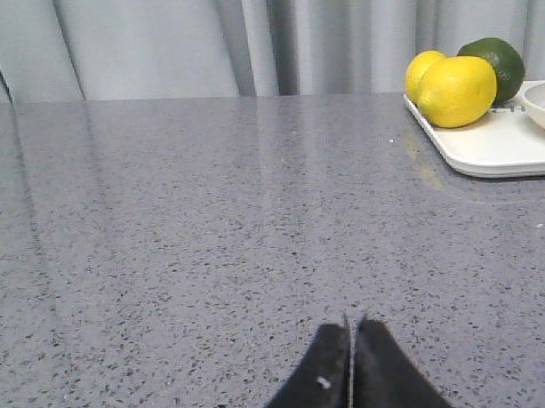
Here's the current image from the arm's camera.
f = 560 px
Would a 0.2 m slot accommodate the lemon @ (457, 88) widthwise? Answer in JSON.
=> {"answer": true}
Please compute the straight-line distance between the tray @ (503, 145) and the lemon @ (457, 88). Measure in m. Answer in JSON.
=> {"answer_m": 0.066}
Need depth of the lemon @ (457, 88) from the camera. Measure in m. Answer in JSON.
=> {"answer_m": 0.495}
